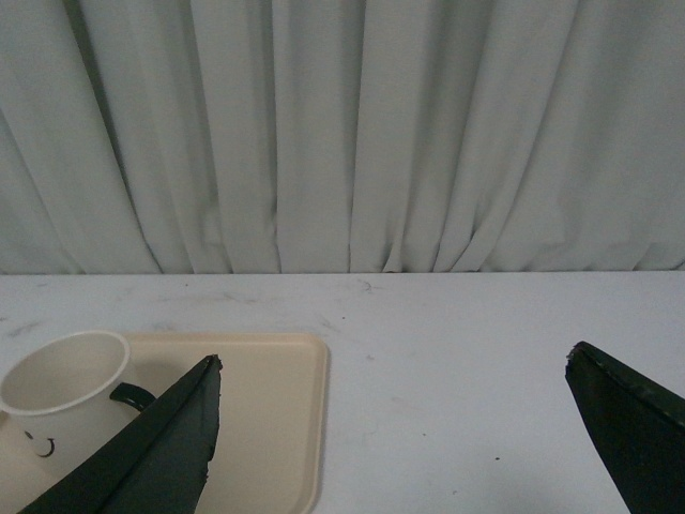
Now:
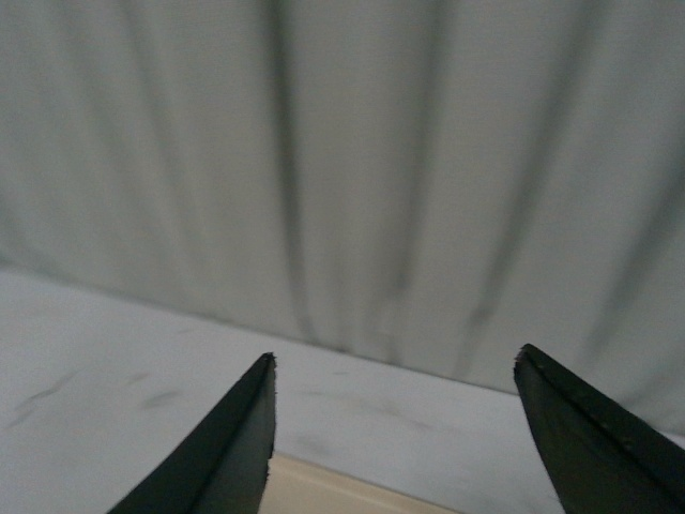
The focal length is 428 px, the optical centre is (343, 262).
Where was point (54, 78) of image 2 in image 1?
out of view
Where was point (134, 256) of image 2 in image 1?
out of view
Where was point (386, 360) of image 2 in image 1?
[221, 268]
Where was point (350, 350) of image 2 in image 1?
[191, 268]
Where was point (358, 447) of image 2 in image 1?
[204, 319]
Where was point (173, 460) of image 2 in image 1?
on the gripper
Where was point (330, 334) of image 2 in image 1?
[171, 257]
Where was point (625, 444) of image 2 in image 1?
on the gripper
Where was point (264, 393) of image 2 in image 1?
on the gripper
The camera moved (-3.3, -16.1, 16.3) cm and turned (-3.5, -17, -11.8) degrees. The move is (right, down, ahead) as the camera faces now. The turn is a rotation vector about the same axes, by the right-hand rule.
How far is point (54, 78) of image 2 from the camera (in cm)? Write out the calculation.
Same point in image 1: out of view, so can't triangulate
Depth by eye ≈ 36.1 cm
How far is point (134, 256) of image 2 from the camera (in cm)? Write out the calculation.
Same point in image 1: out of view, so can't triangulate
Depth by eye ≈ 50.8 cm
